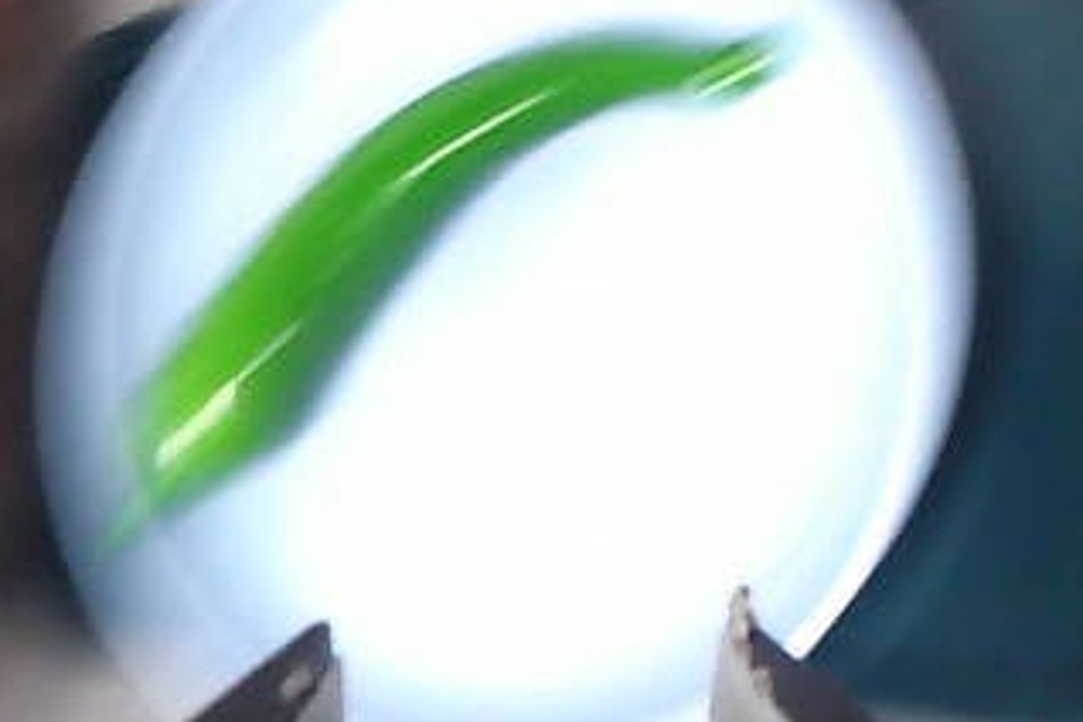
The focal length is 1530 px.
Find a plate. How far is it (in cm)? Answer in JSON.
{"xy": [652, 389], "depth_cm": 31.3}
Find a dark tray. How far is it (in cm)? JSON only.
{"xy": [1037, 590], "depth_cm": 28.0}
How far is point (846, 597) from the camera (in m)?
0.27
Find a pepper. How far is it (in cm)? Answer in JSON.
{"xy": [243, 379], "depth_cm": 32.3}
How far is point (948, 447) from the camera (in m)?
0.29
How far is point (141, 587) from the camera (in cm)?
35.0
